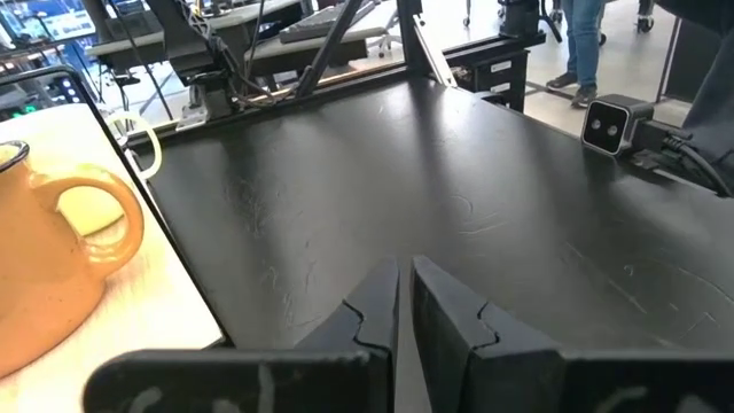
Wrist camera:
Q1. if the hand moves 4 centimeters straight ahead, does it still fall short of the orange-brown mug
Answer yes or no.
A1. Yes.

Q2. How far is the orange-brown mug laterally from where the fingertips are (centimeters)?
A2. Should be 17.1 centimeters to the left.

